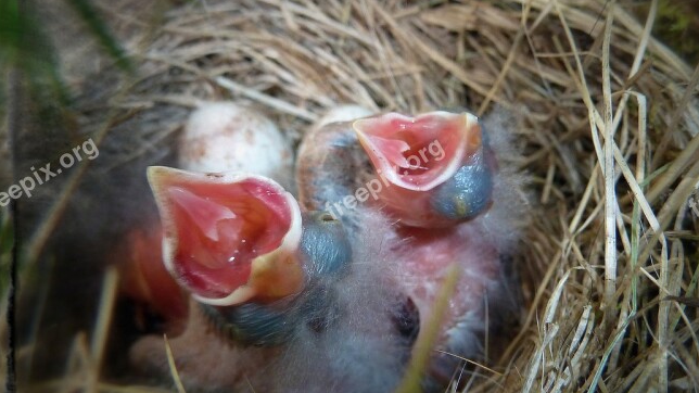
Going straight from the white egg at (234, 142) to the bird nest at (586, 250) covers five centimetres.
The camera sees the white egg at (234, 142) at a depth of ten centimetres.
